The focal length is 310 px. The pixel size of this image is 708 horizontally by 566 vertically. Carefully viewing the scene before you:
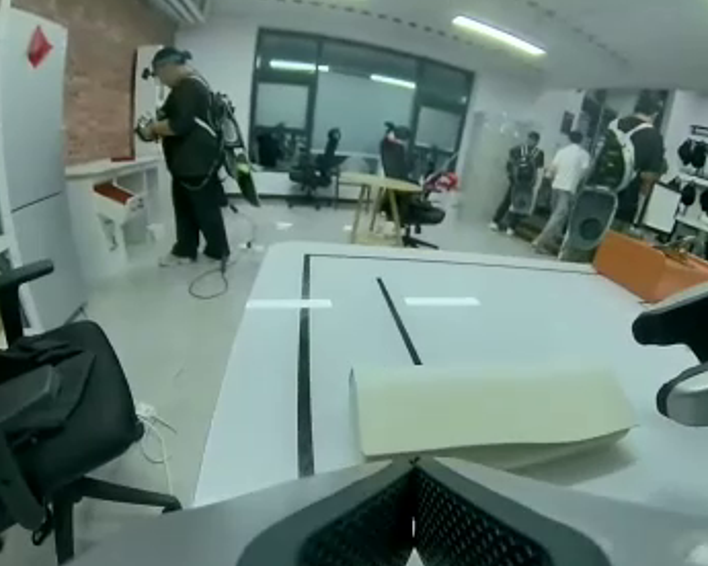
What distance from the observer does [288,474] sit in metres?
0.126

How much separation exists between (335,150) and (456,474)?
189.90 inches

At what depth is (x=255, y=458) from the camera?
0.436 ft

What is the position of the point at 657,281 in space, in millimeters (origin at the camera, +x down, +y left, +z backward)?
(-9, -472, -346)

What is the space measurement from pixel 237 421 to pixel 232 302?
6.127 feet

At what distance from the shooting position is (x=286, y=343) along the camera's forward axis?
218 mm

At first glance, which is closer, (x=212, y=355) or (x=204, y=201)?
(x=212, y=355)

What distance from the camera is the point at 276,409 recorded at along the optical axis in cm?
16.2

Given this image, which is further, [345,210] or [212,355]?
[345,210]

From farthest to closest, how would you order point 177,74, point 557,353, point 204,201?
point 204,201 > point 177,74 > point 557,353

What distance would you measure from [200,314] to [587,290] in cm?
183.8

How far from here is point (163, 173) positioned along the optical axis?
289.4 centimetres

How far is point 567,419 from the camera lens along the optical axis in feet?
0.408

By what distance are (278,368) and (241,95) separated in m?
5.273

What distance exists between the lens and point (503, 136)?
434.5 centimetres

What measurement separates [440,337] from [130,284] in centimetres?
235.8

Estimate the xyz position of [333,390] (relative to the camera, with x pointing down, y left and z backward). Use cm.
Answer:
(6.4, 1.3, -17.9)

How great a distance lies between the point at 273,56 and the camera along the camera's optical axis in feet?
13.815

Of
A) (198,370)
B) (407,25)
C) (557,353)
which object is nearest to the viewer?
(557,353)

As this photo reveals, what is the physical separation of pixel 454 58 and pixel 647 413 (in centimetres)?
575.9

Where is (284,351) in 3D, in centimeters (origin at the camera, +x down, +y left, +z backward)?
(4.6, 4.8, -20.9)

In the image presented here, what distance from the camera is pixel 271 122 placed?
4.603 m

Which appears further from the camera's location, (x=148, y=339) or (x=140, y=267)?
(x=140, y=267)
